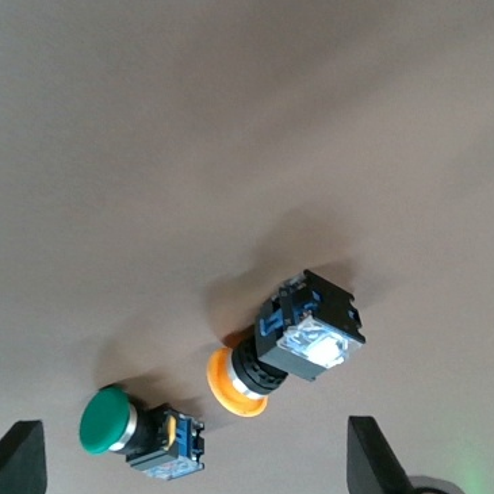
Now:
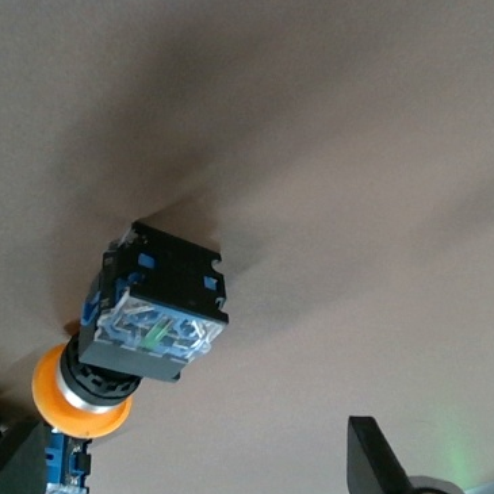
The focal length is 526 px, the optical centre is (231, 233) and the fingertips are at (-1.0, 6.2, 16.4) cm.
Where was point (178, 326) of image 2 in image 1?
[332, 341]
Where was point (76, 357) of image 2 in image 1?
[253, 357]
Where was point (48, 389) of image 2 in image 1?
[217, 378]
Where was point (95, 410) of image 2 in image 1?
[251, 396]
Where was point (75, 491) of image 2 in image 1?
[194, 465]
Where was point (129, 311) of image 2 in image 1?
[306, 329]
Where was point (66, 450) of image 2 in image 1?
[189, 432]
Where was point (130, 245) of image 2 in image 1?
[302, 285]
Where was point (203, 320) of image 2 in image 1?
[350, 339]
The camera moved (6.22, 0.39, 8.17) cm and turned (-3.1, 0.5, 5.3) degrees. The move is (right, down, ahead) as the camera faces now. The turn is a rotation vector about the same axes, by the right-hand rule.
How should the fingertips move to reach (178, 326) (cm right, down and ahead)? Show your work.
Match in image 1: (332, 341)
Lens distortion: small
With the camera's turn undone = (332, 341) rotated by (3.1, -0.5, -5.3) degrees = (334, 302)
Parallax in x = 334 - 178 = 156 px
Pixels from centre = 334 - 231 = 103 px
Depth = (focal length · move right - pixels from centre · move ahead) / parallax = (526 · 6.22 - 103 · 8.17) / 156 = (3271.72 - 841.51) / 156 = 2430.21 / 156 = 15.6 cm
Right of the camera = (x - centre x) · depth / focal length = (178 - 231) · 15.6 / 526 = -1.6 cm
Down from the camera = (y - centre y) · depth / focal length = (326 - 233) · 15.6 / 526 = 2.8 cm
Offset = (right, down, depth) - fingertips = (-1.6, 2.8, 15.6) - (-1.0, 6.2, 16.4) = (-0.6, -3.4, -0.8) cm
Between the fingers? no
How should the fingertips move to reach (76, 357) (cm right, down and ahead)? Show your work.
Match in image 1: (253, 357)
Lens distortion: small
With the camera's turn undone = (253, 357) rotated by (3.1, -0.5, -5.3) degrees = (258, 325)
Parallax in x = 258 - 76 = 182 px
Pixels from centre = 258 - 231 = 27 px
Depth = (focal length · move right - pixels from centre · move ahead) / parallax = (526 · 6.22 - 27 · 8.17) / 182 = (3271.72 - 220.59) / 182 = 3051.13 / 182 = 16.8 cm
Right of the camera = (x - centre x) · depth / focal length = (76 - 231) · 16.8 / 526 = -5.0 cm
Down from the camera = (y - centre y) · depth / focal length = (357 - 233) · 16.8 / 526 = 4.0 cm
Offset = (right, down, depth) - fingertips = (-5.0, 4.0, 16.8) - (-1.0, 6.2, 16.4) = (-4.0, -2.2, 0.4) cm
Between the fingers? no
